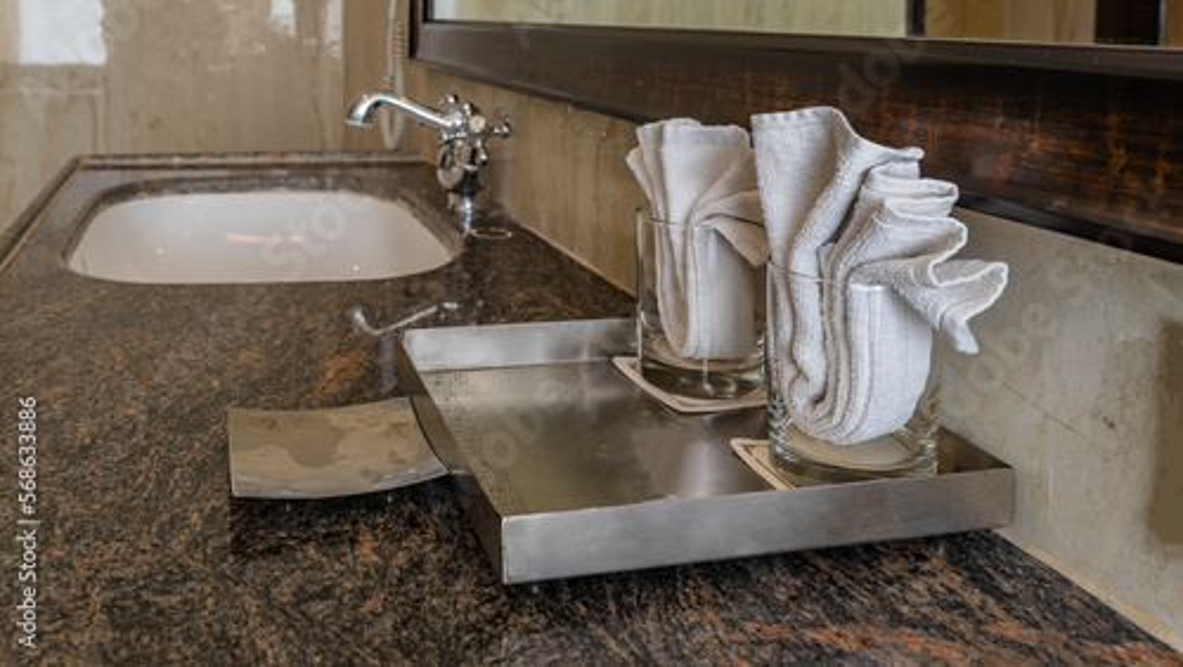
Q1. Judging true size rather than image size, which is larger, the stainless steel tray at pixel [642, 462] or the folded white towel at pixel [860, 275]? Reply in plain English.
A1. Looks like the stainless steel tray.

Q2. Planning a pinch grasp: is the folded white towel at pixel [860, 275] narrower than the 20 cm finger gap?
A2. yes

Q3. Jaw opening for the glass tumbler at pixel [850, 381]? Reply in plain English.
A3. I'd estimate 8.7 cm.

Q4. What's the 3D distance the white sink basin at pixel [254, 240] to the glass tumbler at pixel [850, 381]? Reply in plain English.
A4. It's about 123.2 cm.

